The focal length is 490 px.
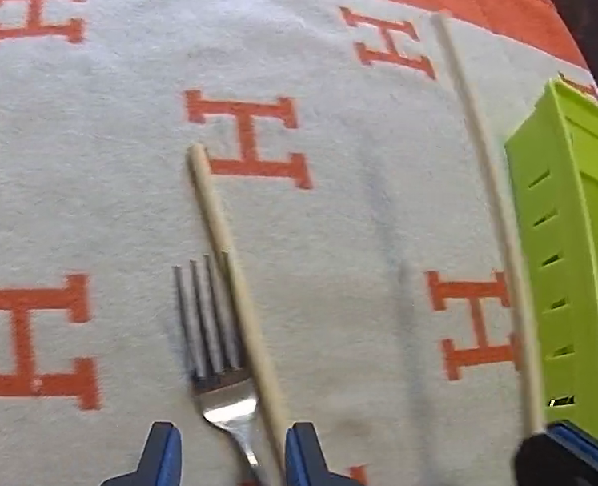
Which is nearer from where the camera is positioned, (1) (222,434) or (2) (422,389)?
(1) (222,434)

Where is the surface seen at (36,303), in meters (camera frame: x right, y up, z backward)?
(-0.084, -0.018, -0.142)

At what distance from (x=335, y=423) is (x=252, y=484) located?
35 millimetres

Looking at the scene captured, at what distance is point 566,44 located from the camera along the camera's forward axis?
330mm

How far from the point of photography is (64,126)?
0.550 ft

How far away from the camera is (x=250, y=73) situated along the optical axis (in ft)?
0.671

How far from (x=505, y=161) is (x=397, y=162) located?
2.86 inches

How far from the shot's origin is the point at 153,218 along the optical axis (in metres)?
0.166

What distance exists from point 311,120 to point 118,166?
8.2cm

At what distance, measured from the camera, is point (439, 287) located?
196 millimetres

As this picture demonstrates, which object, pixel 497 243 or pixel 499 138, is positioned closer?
pixel 497 243

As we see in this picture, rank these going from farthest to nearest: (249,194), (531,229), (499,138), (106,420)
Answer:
(499,138) → (531,229) → (249,194) → (106,420)

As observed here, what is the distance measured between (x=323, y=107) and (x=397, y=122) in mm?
37

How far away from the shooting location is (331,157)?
201 millimetres

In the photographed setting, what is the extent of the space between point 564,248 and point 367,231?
88 mm

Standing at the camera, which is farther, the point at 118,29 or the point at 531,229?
the point at 531,229

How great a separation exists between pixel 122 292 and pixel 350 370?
0.083 m

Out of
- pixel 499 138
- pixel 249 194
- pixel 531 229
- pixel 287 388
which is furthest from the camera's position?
pixel 499 138

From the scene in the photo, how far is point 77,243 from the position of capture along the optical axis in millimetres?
154

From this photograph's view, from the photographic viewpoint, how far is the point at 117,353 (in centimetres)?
14.5

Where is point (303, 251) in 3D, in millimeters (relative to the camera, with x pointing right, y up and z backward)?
(1, -3, -181)

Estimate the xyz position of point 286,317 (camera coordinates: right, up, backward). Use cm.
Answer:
(-0.4, -2.6, -16.9)

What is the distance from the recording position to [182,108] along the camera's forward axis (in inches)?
7.36
